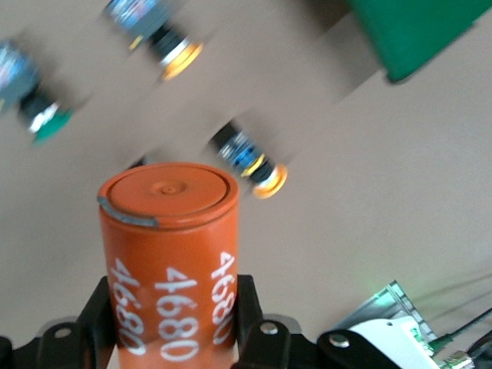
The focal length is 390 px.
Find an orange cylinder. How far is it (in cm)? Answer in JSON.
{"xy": [169, 214], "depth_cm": 11.2}
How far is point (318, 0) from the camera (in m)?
0.358
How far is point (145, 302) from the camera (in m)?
0.117
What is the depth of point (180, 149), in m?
0.387
